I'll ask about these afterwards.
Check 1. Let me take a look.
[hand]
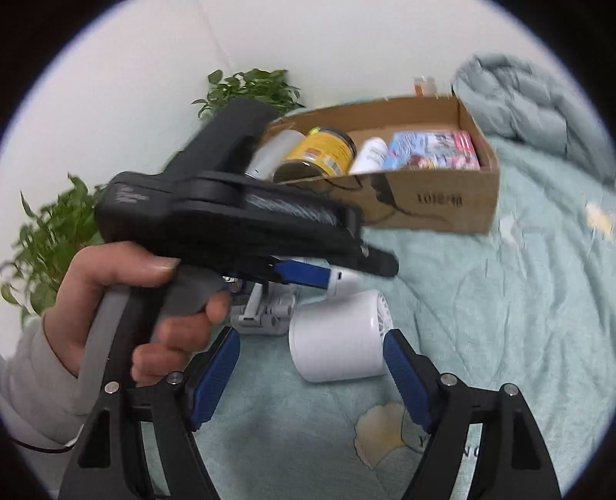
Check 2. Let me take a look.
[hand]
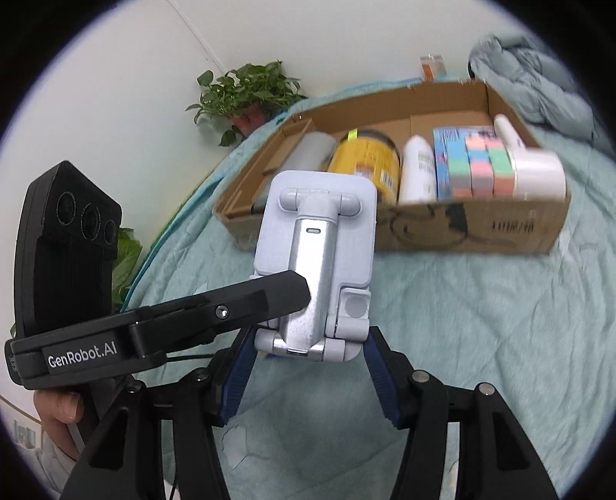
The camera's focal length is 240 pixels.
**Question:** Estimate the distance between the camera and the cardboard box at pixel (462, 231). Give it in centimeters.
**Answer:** 17.5 centimetres

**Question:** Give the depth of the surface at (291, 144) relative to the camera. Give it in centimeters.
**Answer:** 43.0 centimetres

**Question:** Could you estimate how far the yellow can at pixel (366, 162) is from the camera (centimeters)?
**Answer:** 22.1 centimetres

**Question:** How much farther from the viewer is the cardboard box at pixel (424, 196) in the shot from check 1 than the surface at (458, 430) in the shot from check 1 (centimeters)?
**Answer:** 15.1 centimetres

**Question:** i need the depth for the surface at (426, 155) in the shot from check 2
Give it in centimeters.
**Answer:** 24.0 centimetres

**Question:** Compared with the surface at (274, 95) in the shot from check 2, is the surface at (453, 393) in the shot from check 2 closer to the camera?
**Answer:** yes

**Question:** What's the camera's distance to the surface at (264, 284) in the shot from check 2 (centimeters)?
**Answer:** 9.8 centimetres

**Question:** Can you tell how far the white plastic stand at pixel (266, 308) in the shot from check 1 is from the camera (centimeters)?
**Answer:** 20.7 centimetres

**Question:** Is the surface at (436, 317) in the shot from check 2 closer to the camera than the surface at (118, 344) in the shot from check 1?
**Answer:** no

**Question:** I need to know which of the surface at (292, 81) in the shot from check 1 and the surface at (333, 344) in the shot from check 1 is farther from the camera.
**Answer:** the surface at (292, 81) in the shot from check 1

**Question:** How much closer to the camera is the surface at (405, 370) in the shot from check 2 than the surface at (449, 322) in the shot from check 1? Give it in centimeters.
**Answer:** 7.6 centimetres

